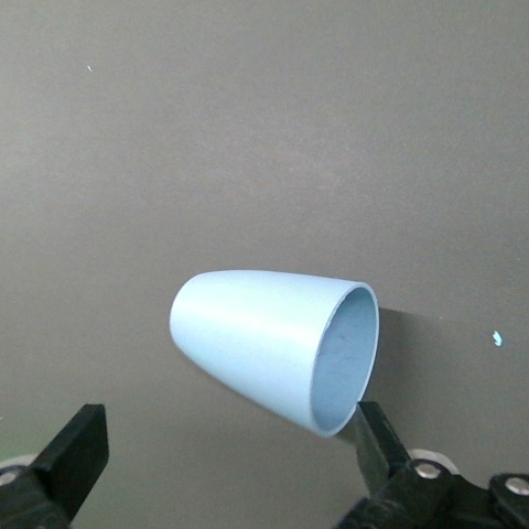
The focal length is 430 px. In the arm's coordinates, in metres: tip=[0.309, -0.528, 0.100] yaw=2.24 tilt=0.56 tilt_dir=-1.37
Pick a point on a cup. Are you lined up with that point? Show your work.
Cup: at (287, 338)
Spot straight below the gripper: (284, 412)
Offset right in the picture: about 0.007 m
Offset up in the picture: about 0.034 m
Picture right, in the arm's axes = (cos(yaw), sin(yaw)) = (cos(2.24), sin(2.24)) = (-0.620, 0.784)
Picture up, in the arm's axes = (-sin(yaw), cos(yaw)) = (-0.784, -0.620)
Move = offset right * picture right + offset up * picture up = 0.007 * (-0.620, 0.784) + 0.034 * (-0.784, -0.620) = (-0.031, -0.016) m
Goal = tip + move = (0.309, -0.528) + (-0.031, -0.016) = (0.278, -0.544) m
Distance to move = sqrt((-0.031)^2 + (-0.016)^2) = 0.035 m
Lined up (within 0.02 m)? 0.035 >= 0.02, so no
